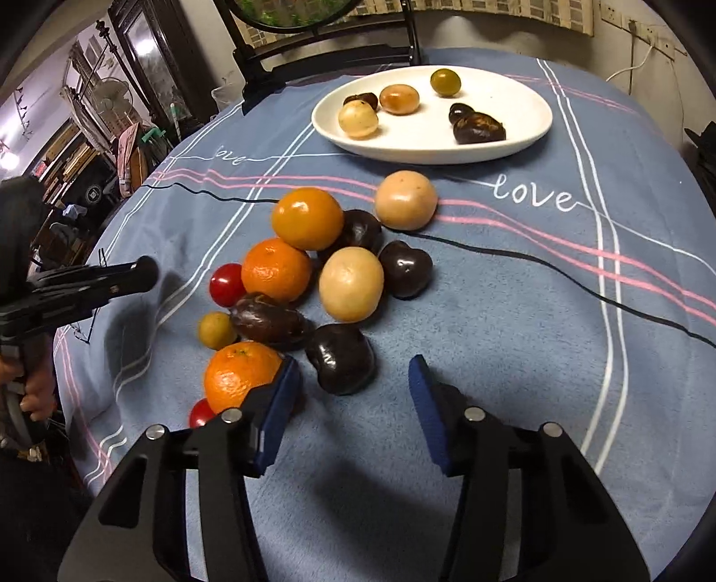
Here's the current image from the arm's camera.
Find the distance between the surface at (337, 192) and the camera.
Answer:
0.219 meters.
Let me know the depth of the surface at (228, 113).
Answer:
0.467 meters.
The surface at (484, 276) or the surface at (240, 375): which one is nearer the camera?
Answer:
The surface at (240, 375).
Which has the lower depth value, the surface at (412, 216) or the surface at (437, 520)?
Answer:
The surface at (437, 520).
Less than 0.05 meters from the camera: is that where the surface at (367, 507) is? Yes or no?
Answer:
No.
